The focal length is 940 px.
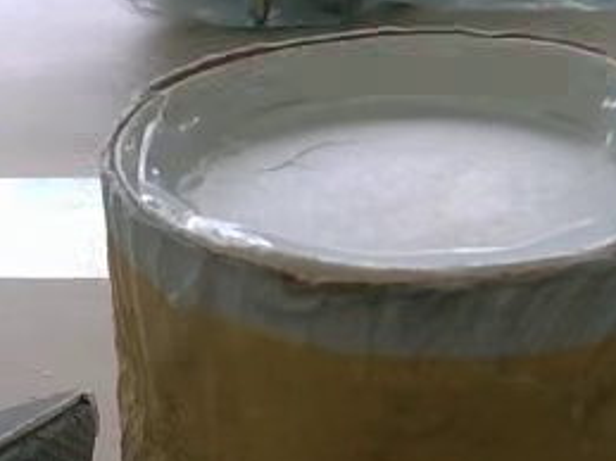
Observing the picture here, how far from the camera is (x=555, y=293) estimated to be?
0.067 metres

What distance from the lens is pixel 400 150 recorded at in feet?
0.305

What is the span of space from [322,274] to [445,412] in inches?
0.54

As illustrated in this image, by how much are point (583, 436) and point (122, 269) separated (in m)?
0.041

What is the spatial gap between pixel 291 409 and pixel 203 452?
0.42 inches

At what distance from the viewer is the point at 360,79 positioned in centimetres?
10.4

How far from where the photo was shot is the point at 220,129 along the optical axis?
9.3 centimetres

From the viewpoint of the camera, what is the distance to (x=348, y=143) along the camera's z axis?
0.310ft

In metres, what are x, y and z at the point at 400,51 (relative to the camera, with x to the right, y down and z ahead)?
(0.010, -0.019, 0.105)

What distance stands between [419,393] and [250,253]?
1.6 centimetres

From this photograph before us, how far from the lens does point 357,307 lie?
0.068 meters

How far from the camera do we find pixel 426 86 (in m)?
0.104

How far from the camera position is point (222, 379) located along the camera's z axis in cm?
7.4

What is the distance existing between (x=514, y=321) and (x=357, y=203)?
0.019 meters

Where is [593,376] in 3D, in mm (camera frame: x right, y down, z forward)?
(21, 11, 68)

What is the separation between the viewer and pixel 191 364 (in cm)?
7.5

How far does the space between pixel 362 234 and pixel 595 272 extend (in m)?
0.018

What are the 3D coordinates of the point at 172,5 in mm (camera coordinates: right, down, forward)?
(-55, -91, 402)
